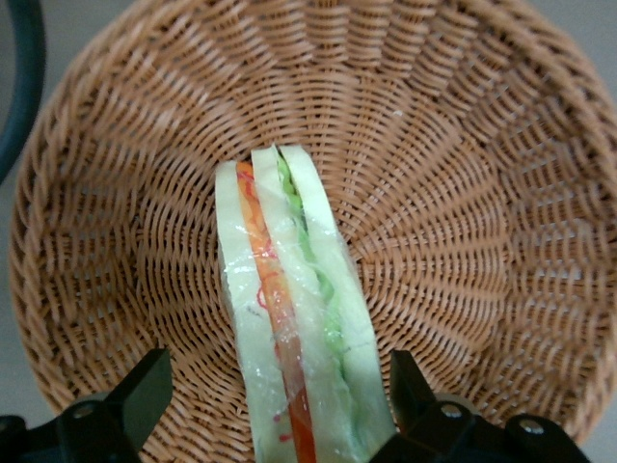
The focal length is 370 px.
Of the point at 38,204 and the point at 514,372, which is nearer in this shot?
the point at 38,204

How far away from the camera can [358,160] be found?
20.4 cm

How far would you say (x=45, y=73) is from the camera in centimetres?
21.2

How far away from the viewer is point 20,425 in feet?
0.364

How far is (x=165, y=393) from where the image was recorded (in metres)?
0.144

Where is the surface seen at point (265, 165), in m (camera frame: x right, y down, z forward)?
(-0.021, -0.033, 0.175)

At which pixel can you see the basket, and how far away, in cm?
[463, 193], 20.4 cm

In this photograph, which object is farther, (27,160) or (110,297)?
(110,297)

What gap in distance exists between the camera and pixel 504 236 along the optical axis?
0.208 meters

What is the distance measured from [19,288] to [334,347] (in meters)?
0.150

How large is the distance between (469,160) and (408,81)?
5.4 cm

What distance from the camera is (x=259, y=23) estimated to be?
176 mm

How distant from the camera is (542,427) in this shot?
9.4 centimetres

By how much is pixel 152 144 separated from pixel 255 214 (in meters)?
0.083

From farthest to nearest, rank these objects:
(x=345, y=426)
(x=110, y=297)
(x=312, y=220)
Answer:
(x=110, y=297), (x=312, y=220), (x=345, y=426)

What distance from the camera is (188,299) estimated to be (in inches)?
8.45

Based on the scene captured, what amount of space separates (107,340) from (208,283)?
61 mm

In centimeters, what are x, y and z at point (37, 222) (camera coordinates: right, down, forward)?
(-12.4, -0.6, 16.8)
